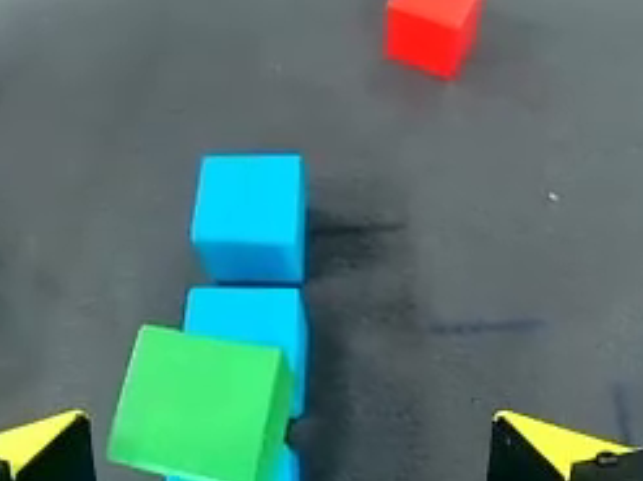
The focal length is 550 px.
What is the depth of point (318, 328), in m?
0.168
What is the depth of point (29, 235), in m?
0.192
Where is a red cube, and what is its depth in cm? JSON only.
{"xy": [430, 11], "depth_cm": 19.5}
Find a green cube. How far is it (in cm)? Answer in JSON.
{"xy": [204, 401], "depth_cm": 10.1}
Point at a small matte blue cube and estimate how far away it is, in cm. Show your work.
Position in the image: (251, 196)
Edge pixels: (194, 216), (303, 220)
Size in the image = sqrt((303 - 194)^2 + (220 - 216)^2) = 109 px
Physical size: about 3.2 cm
Distance from the camera = focal length * physical size / size in the image = 550 * 3.2 / 109 = 16.1 cm
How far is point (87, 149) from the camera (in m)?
0.211
